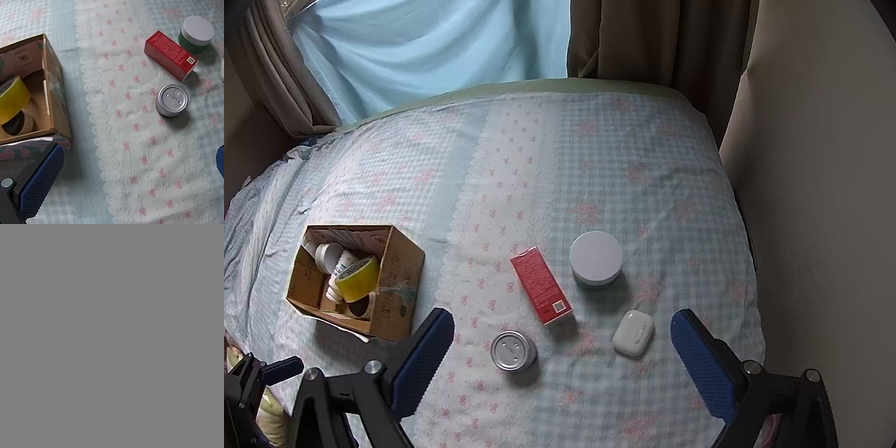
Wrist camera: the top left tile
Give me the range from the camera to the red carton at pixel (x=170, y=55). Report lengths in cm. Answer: About 30.8 centimeters.
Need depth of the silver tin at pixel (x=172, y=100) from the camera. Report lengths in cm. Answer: I'd say 29.0 centimeters.
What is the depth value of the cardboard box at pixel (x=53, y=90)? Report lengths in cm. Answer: Close to 26.4 centimeters.
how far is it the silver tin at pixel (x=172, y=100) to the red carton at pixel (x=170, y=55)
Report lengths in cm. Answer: Close to 8.8 centimeters.
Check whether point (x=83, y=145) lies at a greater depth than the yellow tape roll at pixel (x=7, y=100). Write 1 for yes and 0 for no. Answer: 1
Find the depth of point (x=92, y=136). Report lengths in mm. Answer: That's 321 millimeters.
